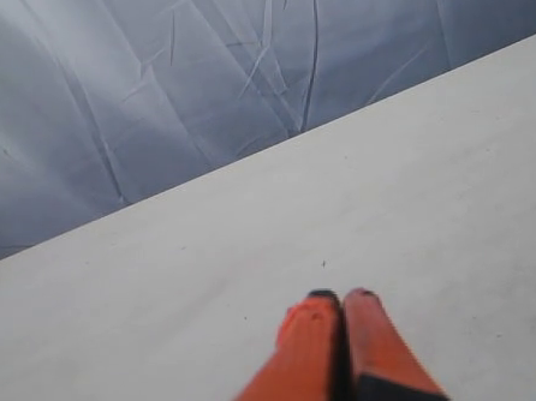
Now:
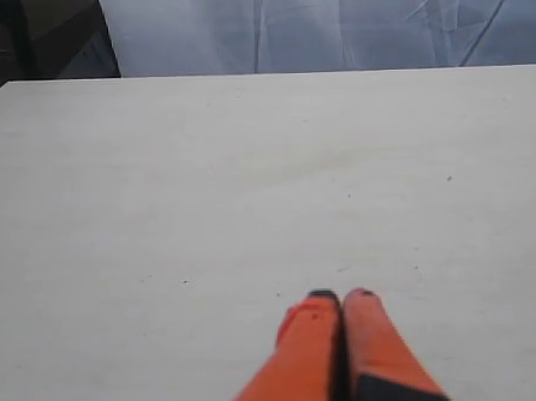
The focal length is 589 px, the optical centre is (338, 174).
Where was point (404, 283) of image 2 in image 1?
hidden
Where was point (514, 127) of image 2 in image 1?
[362, 185]
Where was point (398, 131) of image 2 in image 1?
[268, 227]
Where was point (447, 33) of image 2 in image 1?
[280, 94]
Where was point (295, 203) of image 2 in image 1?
[201, 345]
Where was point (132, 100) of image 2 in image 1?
[12, 287]
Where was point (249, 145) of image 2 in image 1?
[141, 296]
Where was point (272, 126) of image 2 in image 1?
[155, 266]
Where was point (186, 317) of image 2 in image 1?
out of view
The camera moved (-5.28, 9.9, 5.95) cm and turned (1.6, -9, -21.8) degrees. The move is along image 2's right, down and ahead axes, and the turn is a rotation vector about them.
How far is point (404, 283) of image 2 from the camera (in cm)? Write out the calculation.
In image 1: hidden, so can't triangulate
Estimated depth ≈ 38.4 cm
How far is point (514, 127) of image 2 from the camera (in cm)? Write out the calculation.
In image 1: (362, 185)
Lens distortion: small
Without the rotation = (362, 185) rotated by (-1.6, 9, 21.8) degrees = (445, 227)
Disparity in y = 227 - 127 = 100 px
Pixels from centre = 227 - 174 = 53 px
Depth = (focal length × move down - pixels from centre × move ahead) / disparity = (589 × 9.9 - 53 × 5.95) / 100 = (5831.1 - 315.35) / 100 = 5515.75 / 100 = 55.2 cm
